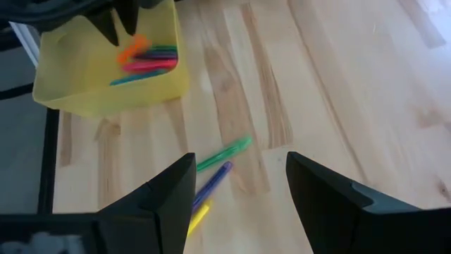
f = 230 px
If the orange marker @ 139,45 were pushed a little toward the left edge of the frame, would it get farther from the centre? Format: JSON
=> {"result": "yes"}
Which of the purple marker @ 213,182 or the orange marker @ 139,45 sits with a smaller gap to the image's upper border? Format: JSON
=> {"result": "the orange marker"}
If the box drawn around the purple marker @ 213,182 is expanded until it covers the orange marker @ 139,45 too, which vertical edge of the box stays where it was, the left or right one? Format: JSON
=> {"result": "right"}
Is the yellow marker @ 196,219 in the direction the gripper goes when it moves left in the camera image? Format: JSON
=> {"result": "yes"}
